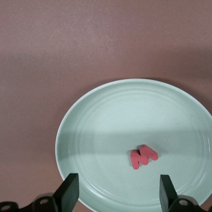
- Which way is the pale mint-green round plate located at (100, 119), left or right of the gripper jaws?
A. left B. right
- A. left
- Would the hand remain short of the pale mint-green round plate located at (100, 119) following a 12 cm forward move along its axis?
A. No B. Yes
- A. No
